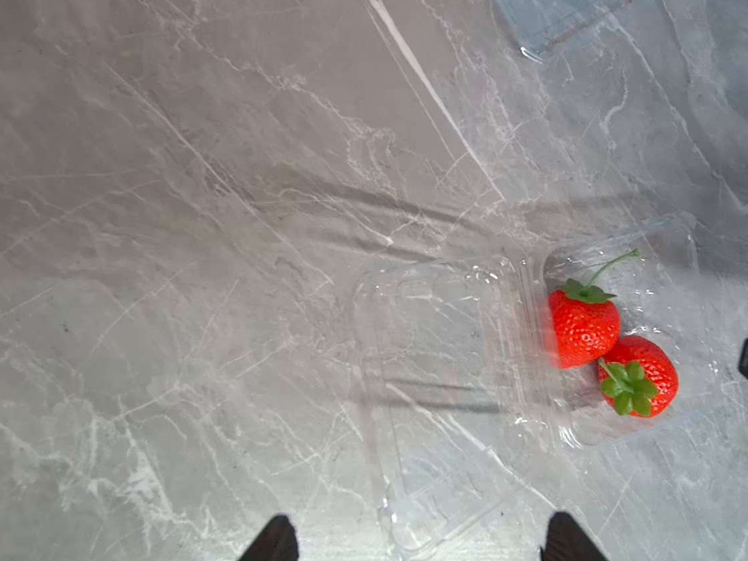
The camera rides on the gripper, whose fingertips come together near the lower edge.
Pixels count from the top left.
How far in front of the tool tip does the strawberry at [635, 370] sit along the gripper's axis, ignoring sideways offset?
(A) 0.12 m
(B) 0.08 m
A
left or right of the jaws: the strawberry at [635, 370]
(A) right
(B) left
A
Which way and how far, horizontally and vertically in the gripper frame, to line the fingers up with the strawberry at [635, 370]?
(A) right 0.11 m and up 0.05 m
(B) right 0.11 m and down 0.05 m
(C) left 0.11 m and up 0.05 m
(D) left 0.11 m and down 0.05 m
B
